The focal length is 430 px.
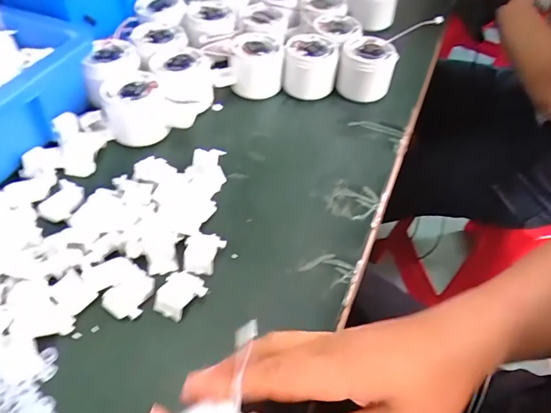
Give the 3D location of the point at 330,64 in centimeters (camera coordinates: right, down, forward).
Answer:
(5.9, -15.2, 45.7)

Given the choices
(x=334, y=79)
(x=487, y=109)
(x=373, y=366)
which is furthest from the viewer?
(x=487, y=109)

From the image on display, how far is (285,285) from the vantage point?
12.96 inches

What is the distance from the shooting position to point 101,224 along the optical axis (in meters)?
0.33

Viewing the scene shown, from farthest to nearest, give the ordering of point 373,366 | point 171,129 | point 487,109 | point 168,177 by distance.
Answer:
point 487,109
point 171,129
point 168,177
point 373,366

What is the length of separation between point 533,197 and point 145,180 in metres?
0.61

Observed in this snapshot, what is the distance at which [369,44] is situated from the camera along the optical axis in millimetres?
479

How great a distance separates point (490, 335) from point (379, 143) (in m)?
0.25

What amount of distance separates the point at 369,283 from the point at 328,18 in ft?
1.05

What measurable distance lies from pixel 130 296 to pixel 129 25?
0.34 meters

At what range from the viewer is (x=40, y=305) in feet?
0.97

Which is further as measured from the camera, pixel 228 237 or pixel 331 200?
pixel 331 200

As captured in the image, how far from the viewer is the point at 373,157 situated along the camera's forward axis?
0.46m

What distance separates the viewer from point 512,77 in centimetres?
95.6

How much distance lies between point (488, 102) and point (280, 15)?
2.053 feet

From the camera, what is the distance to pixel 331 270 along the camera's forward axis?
1.111 feet

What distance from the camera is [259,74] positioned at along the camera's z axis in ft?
1.51

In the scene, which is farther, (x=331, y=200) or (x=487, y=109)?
(x=487, y=109)

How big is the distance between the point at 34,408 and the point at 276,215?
21.7cm

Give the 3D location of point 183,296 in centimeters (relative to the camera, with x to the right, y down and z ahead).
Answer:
(-6.7, 6.5, 31.0)

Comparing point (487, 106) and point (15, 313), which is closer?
point (15, 313)

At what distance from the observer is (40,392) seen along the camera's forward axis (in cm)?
26.5

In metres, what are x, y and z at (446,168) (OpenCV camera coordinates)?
(0.368, -0.081, 0.919)
